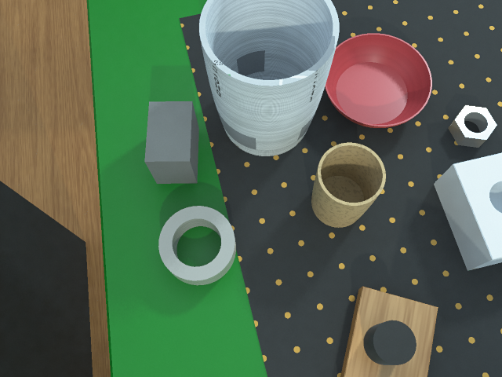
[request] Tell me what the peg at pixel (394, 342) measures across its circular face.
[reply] 0.024 metres
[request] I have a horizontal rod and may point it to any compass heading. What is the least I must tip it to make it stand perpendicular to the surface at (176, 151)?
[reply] 90 degrees
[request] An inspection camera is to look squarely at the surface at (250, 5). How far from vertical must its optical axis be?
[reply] 89 degrees
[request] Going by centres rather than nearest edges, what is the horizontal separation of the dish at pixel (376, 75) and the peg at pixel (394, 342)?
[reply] 0.182 metres
